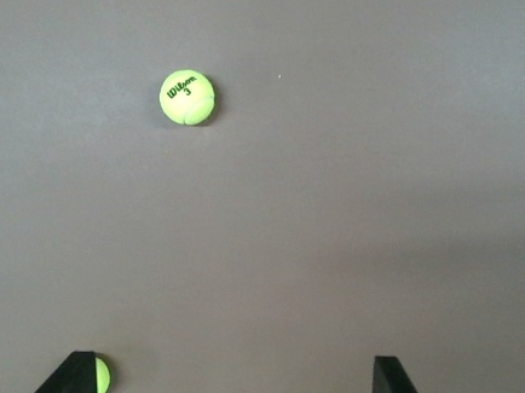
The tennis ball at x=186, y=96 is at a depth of 0.573 m.
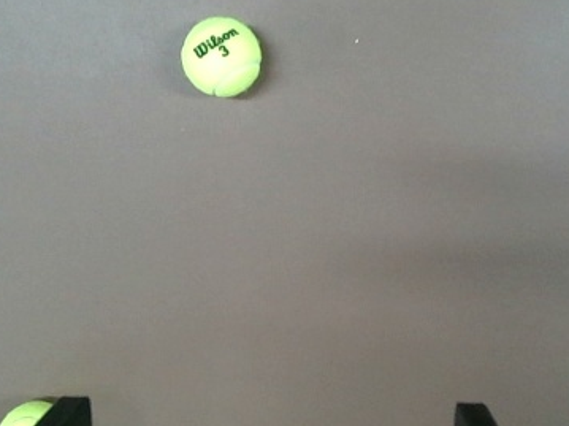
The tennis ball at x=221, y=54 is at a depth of 0.512 m.
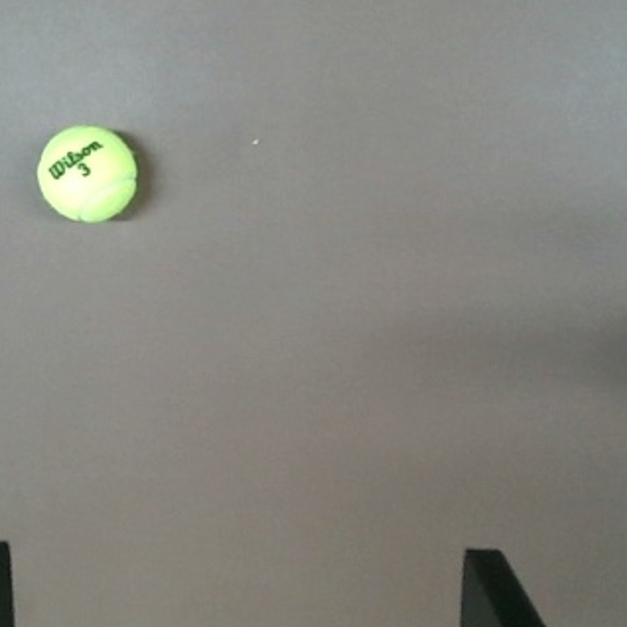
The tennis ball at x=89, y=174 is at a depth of 0.525 m.
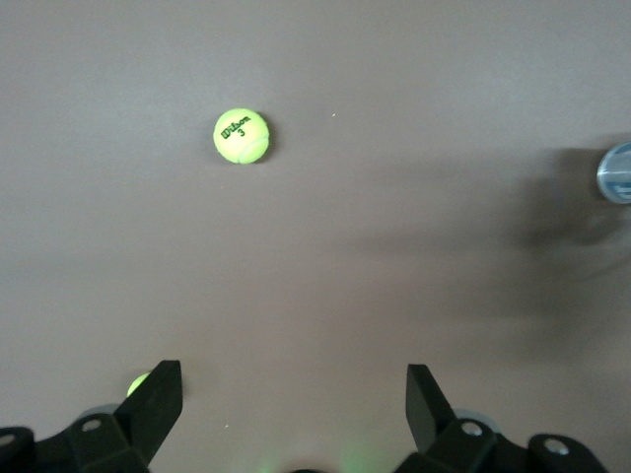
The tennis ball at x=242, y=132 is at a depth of 0.460 m.
